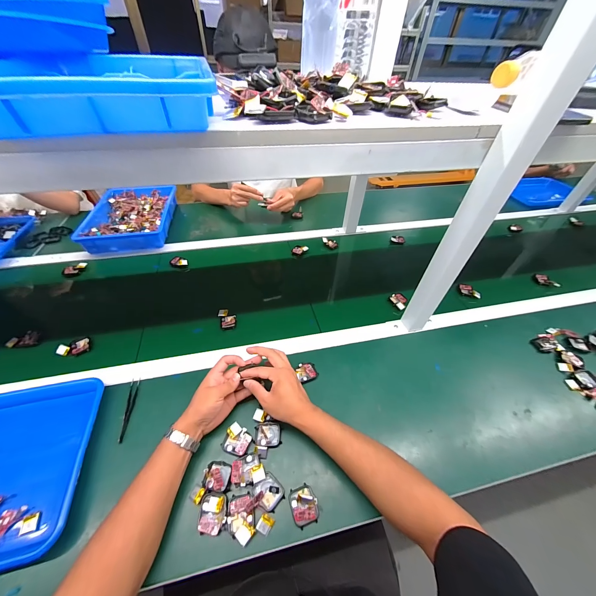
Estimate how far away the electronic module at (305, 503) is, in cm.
38.0
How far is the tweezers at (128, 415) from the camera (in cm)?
47.2
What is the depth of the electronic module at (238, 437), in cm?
43.4
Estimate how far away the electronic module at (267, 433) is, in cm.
44.7
